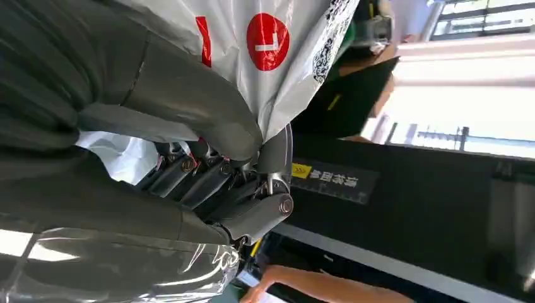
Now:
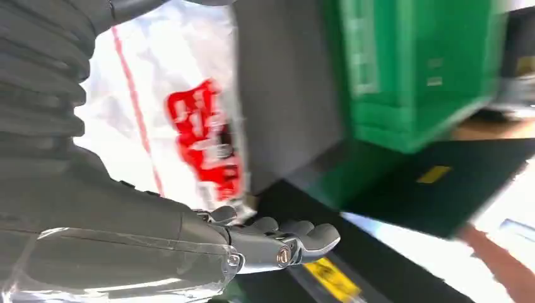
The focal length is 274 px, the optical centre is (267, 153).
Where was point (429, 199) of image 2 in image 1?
[334, 118]
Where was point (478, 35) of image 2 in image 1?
out of view
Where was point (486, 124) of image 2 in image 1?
[355, 61]
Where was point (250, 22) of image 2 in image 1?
out of view
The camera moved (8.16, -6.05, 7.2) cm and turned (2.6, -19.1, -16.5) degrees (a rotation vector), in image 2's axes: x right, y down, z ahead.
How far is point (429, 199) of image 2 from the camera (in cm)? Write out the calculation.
In image 1: (334, 118)
Lens distortion: small
With the camera's turn undone = (334, 118) rotated by (-2.6, 19.1, 16.5) degrees = (449, 164)
Parallax in y = 164 - 199 = -35 px
Pixels from centre = 164 - 153 = 11 px
Depth = (focal length * move down - pixels from centre * move ahead) / parallax = (274 * (-6.05) - 11 * 7.2) / (-35) = (-1657.7 - 79.2) / (-35) = -1736.9 / (-35) = 49.6 cm
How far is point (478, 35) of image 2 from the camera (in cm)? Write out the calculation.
In image 1: out of view, so can't triangulate
Estimated depth: about 52.9 cm
